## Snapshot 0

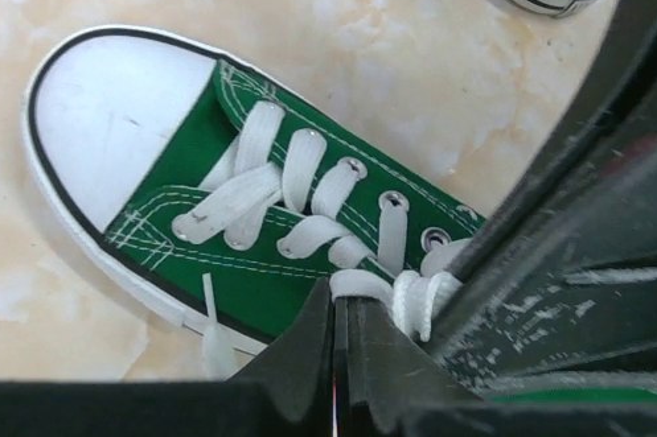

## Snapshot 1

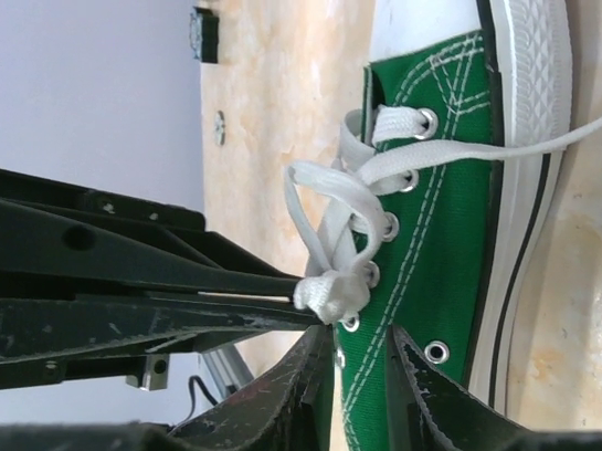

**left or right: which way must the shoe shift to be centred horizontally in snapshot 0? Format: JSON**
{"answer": "right"}

